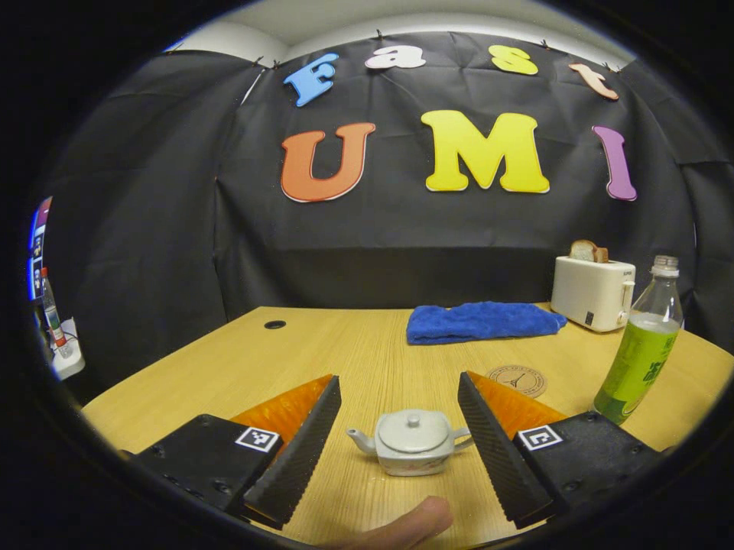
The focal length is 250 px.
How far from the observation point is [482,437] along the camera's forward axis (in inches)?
3.23

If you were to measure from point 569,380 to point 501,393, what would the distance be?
24.2 centimetres

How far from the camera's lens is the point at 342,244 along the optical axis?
636 millimetres

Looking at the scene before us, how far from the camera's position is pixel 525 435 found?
0.057m

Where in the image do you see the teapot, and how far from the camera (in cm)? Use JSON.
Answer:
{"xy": [410, 443], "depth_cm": 11.7}

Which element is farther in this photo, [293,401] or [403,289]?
[403,289]

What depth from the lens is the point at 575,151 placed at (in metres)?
0.418

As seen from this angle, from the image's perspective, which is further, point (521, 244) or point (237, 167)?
point (237, 167)

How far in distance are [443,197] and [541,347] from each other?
45.2 centimetres

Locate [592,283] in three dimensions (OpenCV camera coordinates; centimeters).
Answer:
(43.8, 1.6, 32.7)

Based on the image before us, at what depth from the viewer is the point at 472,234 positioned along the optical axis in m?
0.551

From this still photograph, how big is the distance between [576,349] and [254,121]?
3.945 ft

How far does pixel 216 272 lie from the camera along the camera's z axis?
0.721 meters

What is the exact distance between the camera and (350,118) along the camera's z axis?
2.054 ft

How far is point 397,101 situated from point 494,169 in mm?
392

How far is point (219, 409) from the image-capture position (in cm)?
21.5

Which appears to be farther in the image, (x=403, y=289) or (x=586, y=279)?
(x=403, y=289)

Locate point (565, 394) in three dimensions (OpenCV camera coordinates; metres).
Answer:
(0.238, 0.169, 0.189)
